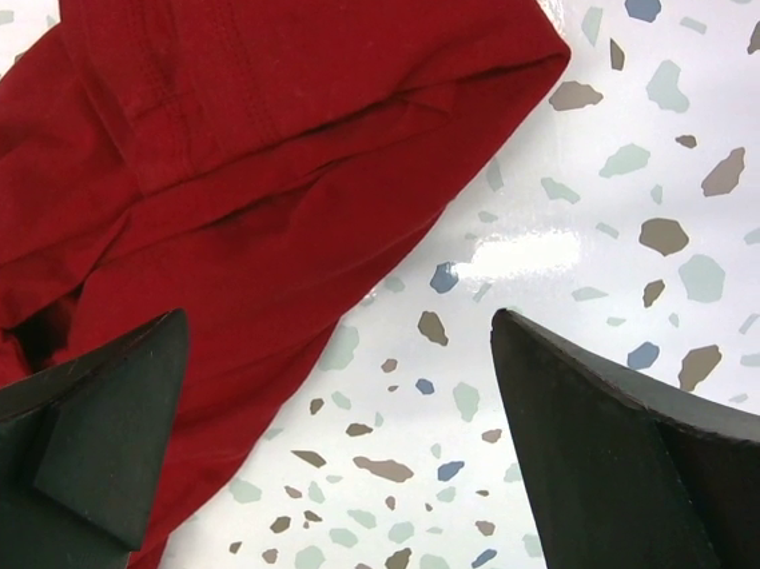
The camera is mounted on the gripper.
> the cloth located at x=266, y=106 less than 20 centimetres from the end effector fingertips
Yes
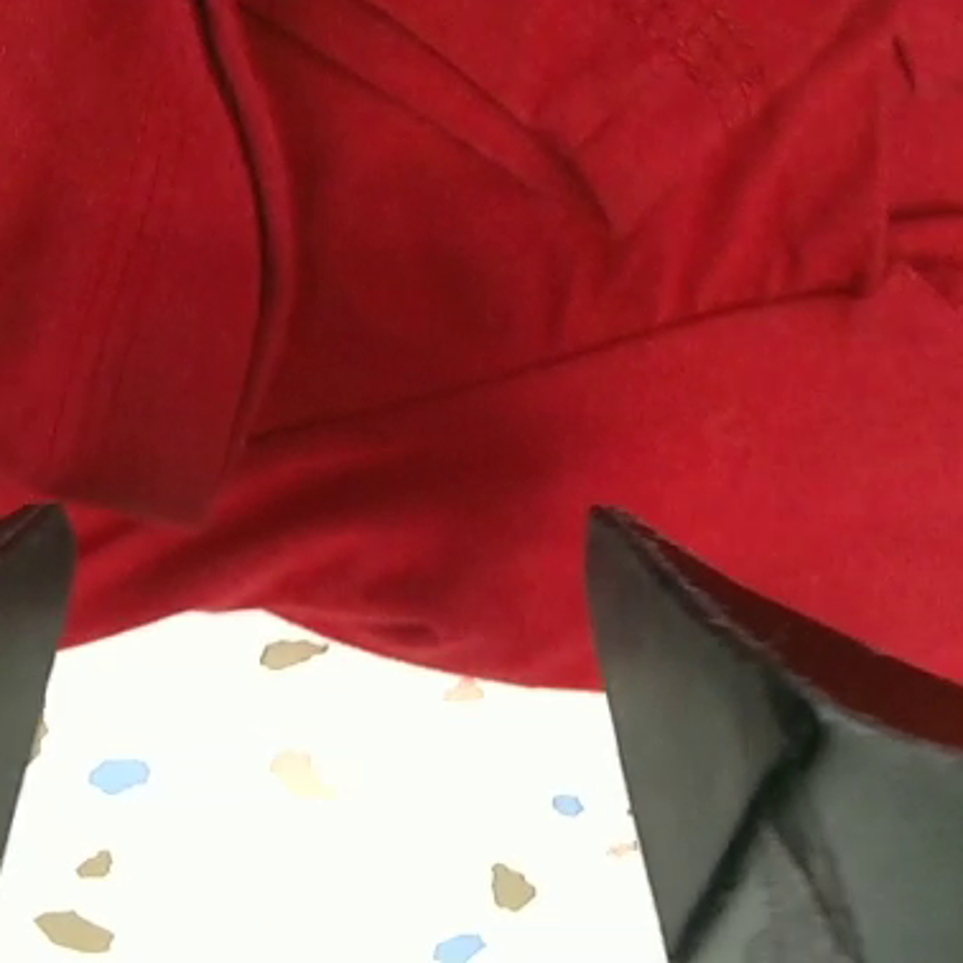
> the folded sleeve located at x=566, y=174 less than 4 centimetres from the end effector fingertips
No
